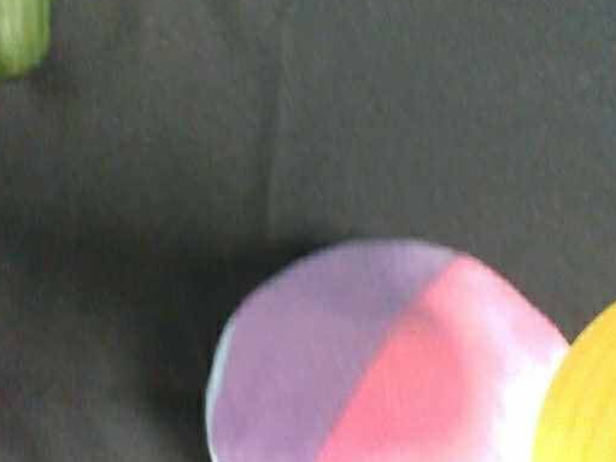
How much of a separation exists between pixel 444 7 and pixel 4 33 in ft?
0.52

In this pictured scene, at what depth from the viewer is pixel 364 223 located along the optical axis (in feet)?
0.92

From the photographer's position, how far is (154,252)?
0.28 metres

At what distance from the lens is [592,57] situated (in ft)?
0.92

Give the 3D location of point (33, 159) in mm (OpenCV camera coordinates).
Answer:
(-105, -27, 279)

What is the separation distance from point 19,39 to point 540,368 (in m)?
0.20

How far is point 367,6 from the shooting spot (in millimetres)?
279

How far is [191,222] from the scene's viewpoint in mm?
279

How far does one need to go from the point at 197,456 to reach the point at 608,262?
0.17 metres

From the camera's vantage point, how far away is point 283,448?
0.19 m

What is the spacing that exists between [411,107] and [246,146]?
0.06 metres

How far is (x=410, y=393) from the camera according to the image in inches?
7.11

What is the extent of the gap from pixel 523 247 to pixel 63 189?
0.578 feet

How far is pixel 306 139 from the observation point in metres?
0.28

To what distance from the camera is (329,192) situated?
0.915 ft

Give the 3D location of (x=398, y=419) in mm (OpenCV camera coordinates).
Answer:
(22, 46, 179)

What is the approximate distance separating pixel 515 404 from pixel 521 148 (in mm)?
122

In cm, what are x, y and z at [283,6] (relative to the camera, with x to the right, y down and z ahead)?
(-0.9, -8.5, 27.9)
